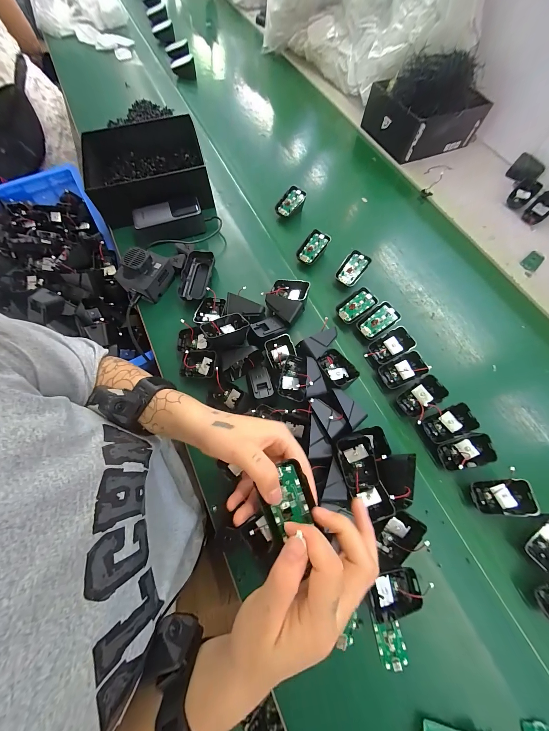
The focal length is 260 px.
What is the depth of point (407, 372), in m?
0.409
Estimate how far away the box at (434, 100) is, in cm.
64.2
